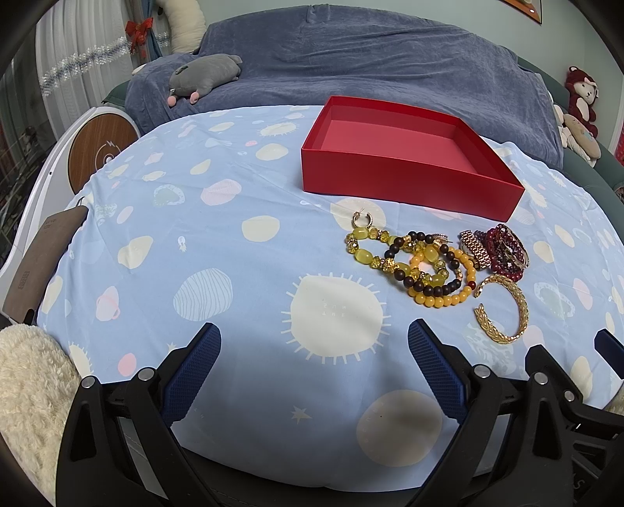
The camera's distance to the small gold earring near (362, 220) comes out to 21.1 centimetres.
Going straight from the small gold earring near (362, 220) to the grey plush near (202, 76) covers 115.3 centimetres.
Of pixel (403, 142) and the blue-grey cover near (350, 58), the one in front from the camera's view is pixel (403, 142).
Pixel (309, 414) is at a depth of 11.1 centimetres.
